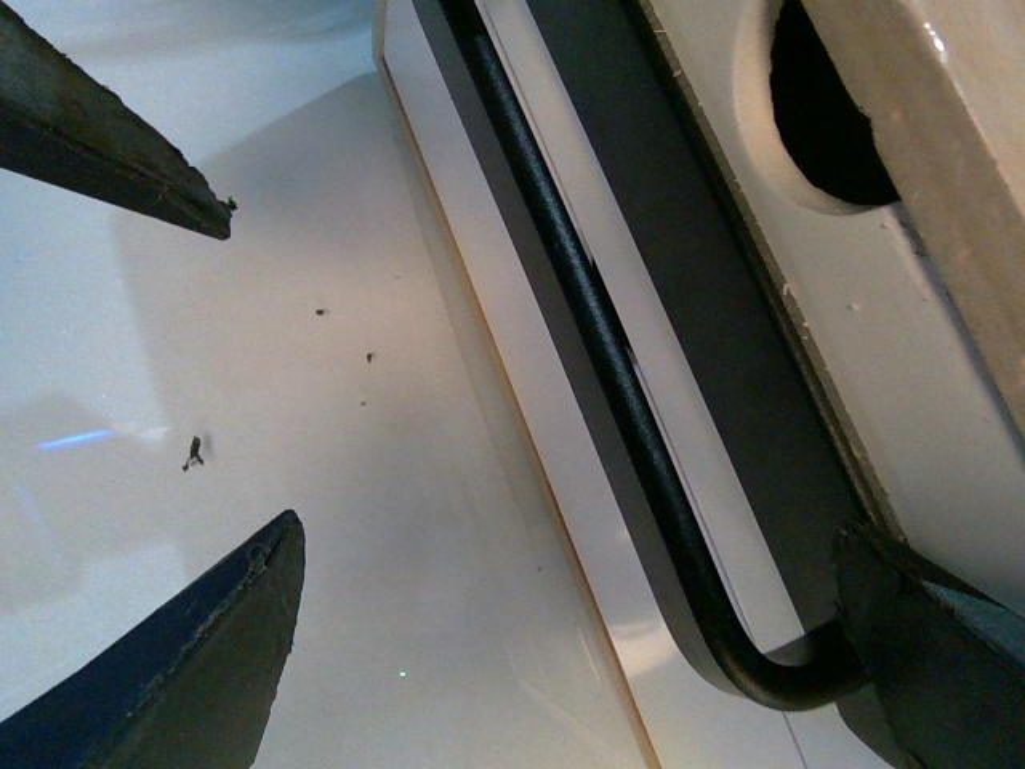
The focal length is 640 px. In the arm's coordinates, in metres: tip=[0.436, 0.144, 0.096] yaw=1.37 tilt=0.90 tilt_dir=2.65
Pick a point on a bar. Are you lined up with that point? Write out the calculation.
Bar: pixel (609, 354)
Going straight down, the gripper lands at: (383, 573)
Gap right in the picture ~ 0.005 m
Gap up in the picture ~ 0.029 m
Picture right, in the arm's axes = (cos(yaw), sin(yaw)) = (cos(1.37), sin(1.37)) = (0.199, 0.980)
Picture up, in the arm's axes = (-sin(yaw), cos(yaw)) = (-0.980, 0.199)
Move = gap right * picture right + gap up * picture up = 0.005 * (0.199, 0.980) + 0.029 * (-0.980, 0.199) = (-0.027, 0.011) m
Goal = tip + move = (0.436, 0.144) + (-0.027, 0.011) = (0.409, 0.155) m
Length of the move = sqrt((-0.027)**2 + 0.011**2) = 0.029 m
Lined up (within 0.02 m)? 0.029 >= 0.02, so no
